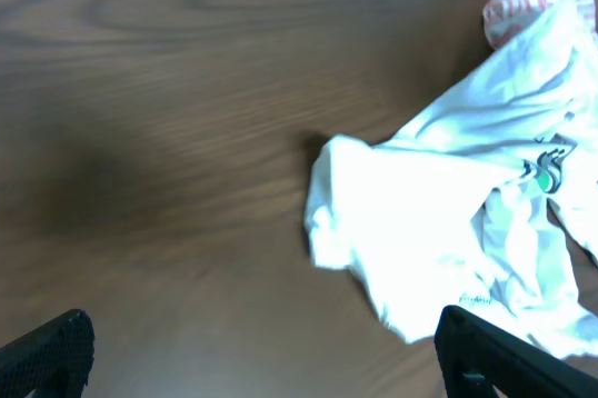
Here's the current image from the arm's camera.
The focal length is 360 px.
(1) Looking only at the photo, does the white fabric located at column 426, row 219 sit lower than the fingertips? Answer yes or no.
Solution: no
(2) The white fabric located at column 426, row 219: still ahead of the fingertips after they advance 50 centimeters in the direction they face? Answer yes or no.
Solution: no
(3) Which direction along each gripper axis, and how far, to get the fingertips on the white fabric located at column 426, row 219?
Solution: 16.3 centimeters right, 9.8 centimeters down and 23.2 centimeters forward
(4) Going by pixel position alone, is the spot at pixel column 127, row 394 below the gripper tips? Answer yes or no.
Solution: yes
